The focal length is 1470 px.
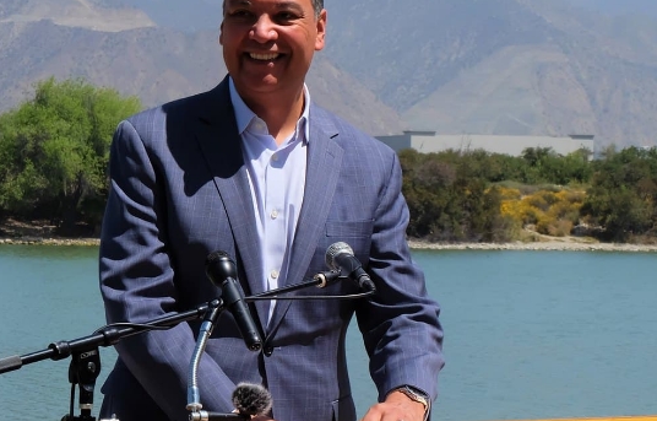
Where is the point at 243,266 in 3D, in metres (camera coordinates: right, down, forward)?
(-0.18, 0.12, 3.05)

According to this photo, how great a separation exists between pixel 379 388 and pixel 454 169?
49.9 m

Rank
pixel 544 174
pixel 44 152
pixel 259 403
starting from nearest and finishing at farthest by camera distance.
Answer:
pixel 259 403
pixel 44 152
pixel 544 174

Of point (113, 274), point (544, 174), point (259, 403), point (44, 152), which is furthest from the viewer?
point (544, 174)

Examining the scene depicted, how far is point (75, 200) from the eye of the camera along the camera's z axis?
49096 mm

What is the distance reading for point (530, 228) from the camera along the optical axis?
173ft

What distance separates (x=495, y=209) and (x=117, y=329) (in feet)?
161

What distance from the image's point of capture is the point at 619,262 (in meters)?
44.6

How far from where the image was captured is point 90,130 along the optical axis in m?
49.8

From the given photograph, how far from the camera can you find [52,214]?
49463mm

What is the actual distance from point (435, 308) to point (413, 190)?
47037 mm

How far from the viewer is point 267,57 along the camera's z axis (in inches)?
120

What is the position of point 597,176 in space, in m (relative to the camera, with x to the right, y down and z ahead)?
(10.44, -1.33, 57.06)

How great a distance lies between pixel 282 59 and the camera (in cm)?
307

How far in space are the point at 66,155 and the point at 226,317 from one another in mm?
45531

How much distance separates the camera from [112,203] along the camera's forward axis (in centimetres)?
310

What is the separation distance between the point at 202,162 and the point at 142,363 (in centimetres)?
48

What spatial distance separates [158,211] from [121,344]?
0.33m

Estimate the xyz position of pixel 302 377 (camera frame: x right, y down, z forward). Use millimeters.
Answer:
(-56, 352, 3101)

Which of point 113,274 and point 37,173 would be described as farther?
point 37,173

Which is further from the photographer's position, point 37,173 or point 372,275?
point 37,173

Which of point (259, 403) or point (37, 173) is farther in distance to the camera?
point (37, 173)

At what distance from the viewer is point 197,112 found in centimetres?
320
